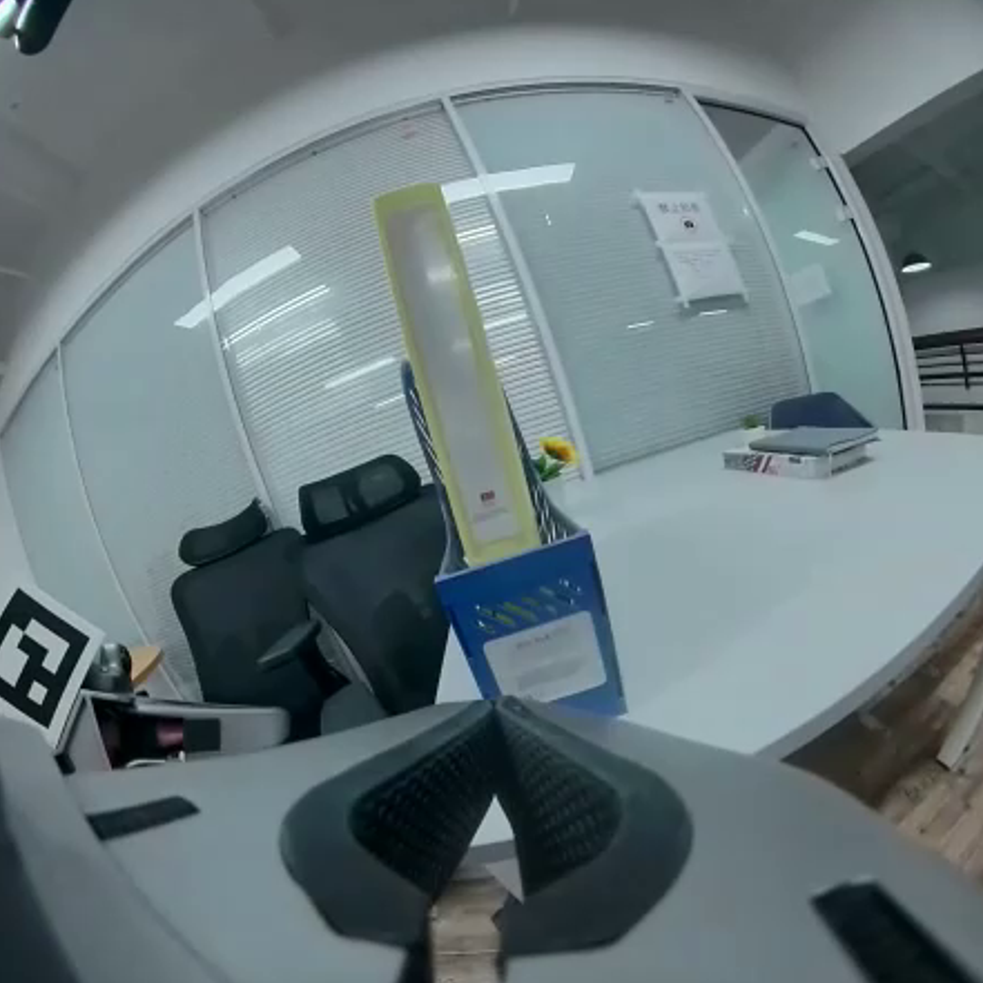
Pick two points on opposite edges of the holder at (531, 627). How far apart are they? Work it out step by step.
Physical span ≈ 8.1 cm
Opposite edges: (464, 657), (609, 621)
Span in the image = √((609 − 464)² + (657 − 621)²) = 149 px
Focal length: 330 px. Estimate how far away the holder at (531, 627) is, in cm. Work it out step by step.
Distance = focal length × physical span / span in the image = 330 × 8.1 / 149 = 17.9 cm
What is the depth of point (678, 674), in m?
0.21
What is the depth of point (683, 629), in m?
0.25
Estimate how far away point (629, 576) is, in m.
0.37
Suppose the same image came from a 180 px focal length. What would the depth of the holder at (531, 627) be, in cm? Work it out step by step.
Distance = focal length × physical span / span in the image = 180 × 8.1 / 149 = 9.8 cm
